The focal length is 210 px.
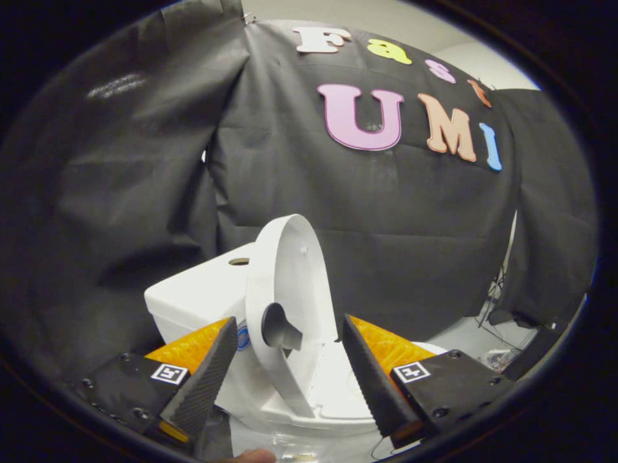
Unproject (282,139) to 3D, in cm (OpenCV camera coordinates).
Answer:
(-7.6, -33.0, 59.5)

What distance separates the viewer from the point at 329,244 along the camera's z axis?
661 millimetres

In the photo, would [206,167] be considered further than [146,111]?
Yes

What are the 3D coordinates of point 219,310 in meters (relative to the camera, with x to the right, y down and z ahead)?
(-0.082, 0.084, 0.172)

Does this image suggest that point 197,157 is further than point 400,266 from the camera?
No

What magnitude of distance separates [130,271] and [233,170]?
44.2 cm

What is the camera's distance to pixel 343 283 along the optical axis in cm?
68.6

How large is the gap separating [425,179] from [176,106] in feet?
2.58

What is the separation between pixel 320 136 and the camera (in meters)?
0.60

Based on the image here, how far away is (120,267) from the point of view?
0.767ft

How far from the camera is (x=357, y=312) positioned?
2.334 ft

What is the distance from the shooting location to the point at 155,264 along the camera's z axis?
0.32m

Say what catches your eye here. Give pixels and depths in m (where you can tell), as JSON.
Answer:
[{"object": "white toilet", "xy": [328, 392], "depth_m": 0.306}, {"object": "white lid", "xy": [290, 276]}]

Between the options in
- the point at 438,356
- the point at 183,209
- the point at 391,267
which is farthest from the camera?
the point at 391,267

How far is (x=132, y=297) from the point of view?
248 mm

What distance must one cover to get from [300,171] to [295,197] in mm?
93

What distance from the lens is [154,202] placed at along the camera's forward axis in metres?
0.32

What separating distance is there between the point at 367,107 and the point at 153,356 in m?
0.80
